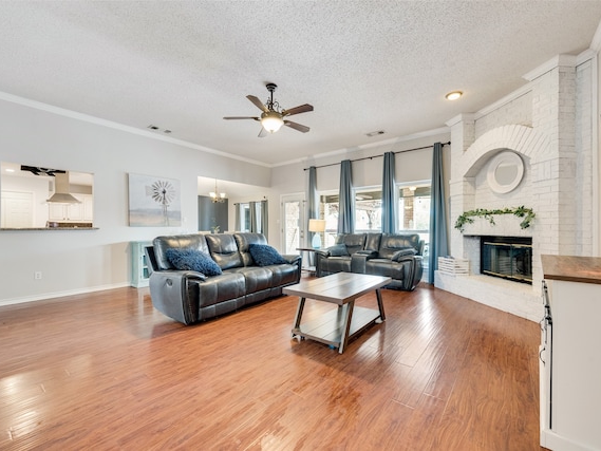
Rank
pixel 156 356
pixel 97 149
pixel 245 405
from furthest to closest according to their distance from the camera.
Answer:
pixel 97 149 → pixel 156 356 → pixel 245 405

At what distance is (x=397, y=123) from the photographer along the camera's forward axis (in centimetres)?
484

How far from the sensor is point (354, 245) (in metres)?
5.96

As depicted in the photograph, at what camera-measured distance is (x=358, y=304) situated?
3832mm

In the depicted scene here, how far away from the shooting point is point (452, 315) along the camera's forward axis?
3.38 meters

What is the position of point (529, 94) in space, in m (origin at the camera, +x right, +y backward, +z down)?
(3.06, -3.55, -1.75)

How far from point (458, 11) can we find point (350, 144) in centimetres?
386

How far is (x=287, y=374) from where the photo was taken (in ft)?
6.72

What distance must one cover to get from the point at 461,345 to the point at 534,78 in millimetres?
3357

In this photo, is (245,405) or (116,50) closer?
(245,405)

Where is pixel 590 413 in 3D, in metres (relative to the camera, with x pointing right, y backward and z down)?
(1.37, -1.26, 0.89)

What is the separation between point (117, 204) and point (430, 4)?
17.5ft

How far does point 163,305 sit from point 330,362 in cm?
211

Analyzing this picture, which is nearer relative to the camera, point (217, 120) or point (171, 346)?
point (171, 346)

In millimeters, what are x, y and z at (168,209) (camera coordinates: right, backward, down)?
(-2756, -5490, -330)

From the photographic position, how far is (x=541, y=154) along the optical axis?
10.7 ft

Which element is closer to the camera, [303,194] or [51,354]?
[51,354]

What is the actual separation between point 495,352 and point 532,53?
3148mm

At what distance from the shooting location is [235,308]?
11.3ft

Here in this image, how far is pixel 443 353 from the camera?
2385 mm

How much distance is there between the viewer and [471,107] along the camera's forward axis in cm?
419

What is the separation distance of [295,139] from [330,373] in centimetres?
476

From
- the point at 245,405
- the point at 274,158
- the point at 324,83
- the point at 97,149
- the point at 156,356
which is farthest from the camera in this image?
the point at 274,158
